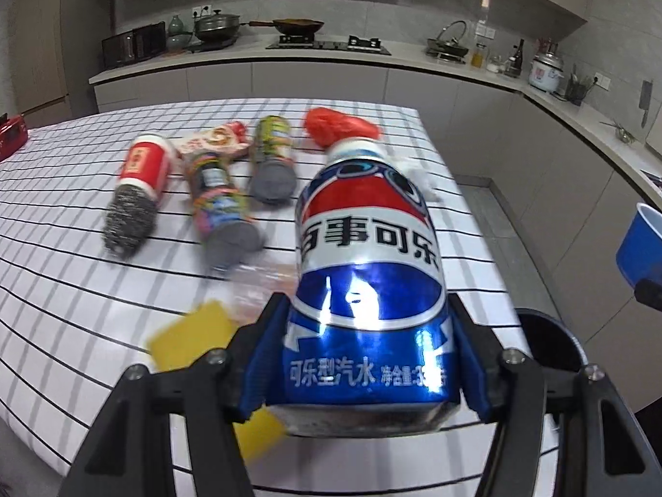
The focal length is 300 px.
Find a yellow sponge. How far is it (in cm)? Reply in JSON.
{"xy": [202, 330], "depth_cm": 15.9}
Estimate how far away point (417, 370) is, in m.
0.072
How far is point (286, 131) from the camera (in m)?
0.338
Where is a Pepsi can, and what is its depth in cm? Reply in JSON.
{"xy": [370, 358], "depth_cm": 7.3}
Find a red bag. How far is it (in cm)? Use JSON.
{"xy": [326, 126], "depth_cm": 37.8}
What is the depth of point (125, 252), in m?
0.223
